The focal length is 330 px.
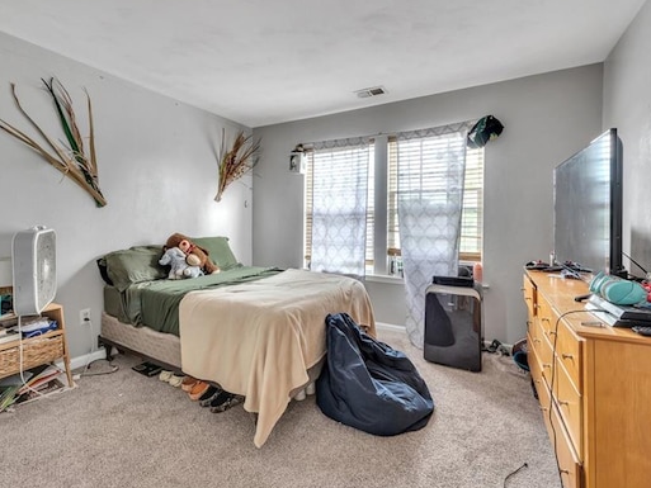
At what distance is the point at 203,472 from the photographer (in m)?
1.58

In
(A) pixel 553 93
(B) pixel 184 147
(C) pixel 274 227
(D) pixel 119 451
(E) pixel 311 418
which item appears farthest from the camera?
(C) pixel 274 227

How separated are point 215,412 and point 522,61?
3515mm

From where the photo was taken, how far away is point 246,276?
10.0ft

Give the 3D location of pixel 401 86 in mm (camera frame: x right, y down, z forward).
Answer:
(725, -1532, 3192)

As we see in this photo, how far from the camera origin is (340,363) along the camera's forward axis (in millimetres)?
2100

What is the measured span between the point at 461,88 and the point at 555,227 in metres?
1.66

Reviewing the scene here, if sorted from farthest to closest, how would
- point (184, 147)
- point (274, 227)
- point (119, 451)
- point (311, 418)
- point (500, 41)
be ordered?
point (274, 227) → point (184, 147) → point (500, 41) → point (311, 418) → point (119, 451)

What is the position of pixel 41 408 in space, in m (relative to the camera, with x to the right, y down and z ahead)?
(-1.84, 1.06, 2.01)

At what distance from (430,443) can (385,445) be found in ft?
0.85

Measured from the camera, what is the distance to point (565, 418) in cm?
135

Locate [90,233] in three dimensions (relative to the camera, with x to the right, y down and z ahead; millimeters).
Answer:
(-2044, -90, 2700)

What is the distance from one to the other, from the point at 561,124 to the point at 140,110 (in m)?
3.85

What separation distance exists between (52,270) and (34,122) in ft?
3.78

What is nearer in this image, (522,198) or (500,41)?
(500,41)

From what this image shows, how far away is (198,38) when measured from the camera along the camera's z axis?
2.26m

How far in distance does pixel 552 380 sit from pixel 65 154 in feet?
11.6

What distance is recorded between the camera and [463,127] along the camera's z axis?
10.7 feet

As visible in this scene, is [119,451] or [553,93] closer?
[119,451]

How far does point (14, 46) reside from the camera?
216 centimetres

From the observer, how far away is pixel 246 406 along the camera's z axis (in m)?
1.84

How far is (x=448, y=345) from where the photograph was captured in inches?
112

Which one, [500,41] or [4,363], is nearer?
[4,363]
